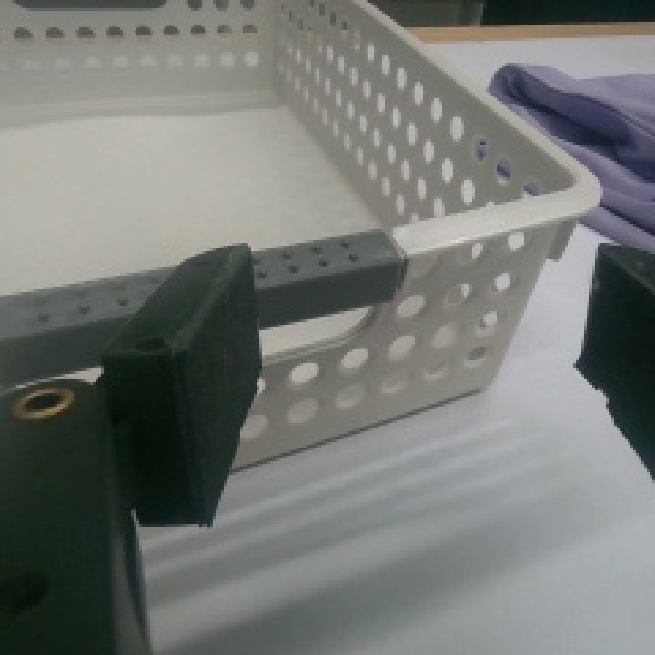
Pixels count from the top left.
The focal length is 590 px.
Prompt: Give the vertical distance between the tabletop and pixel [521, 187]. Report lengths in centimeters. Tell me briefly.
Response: Its height is 7.2 cm.

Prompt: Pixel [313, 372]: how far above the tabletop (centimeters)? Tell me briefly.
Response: Its height is 3.4 cm.

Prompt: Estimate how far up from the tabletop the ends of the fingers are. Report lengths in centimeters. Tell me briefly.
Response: The drop is 8.7 cm.

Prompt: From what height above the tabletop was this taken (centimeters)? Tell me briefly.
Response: The camera is at 15.6 cm.

